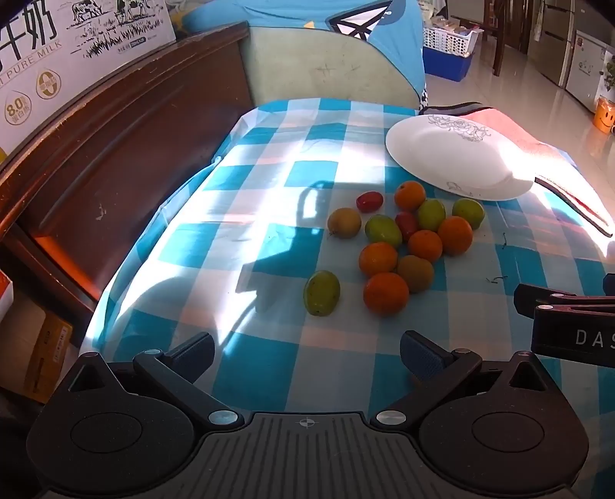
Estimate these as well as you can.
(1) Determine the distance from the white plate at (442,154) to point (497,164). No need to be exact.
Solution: approx. 8 centimeters
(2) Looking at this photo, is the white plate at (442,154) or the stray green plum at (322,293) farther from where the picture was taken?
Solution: the white plate
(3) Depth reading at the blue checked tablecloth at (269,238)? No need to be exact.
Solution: approx. 27 centimeters
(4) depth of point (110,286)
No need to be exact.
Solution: approx. 23 centimeters
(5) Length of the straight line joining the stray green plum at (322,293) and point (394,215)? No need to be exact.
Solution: approx. 12 centimeters
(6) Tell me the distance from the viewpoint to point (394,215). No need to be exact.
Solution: approx. 27 centimeters
